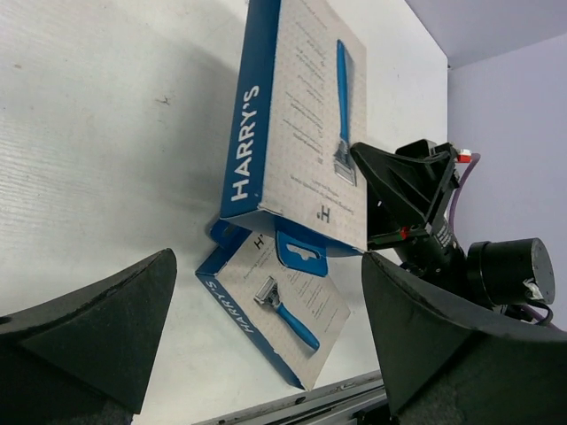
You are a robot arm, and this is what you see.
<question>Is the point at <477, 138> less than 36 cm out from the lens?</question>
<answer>No</answer>
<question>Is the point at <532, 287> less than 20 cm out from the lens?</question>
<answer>No</answer>
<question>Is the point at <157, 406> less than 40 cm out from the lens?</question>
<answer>Yes</answer>
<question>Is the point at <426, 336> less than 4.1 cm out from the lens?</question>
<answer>No</answer>
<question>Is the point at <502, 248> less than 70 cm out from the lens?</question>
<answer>Yes</answer>
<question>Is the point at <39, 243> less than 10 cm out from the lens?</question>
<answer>No</answer>
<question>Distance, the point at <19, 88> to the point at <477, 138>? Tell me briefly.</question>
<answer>Around 89.8 cm, point to point.</answer>
